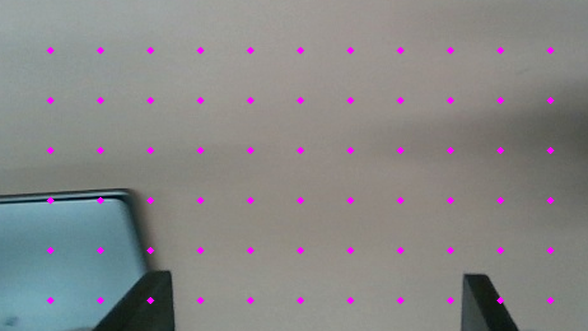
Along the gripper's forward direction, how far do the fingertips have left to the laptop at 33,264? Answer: 26.5 cm
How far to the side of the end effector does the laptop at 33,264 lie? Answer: 27.4 cm to the left
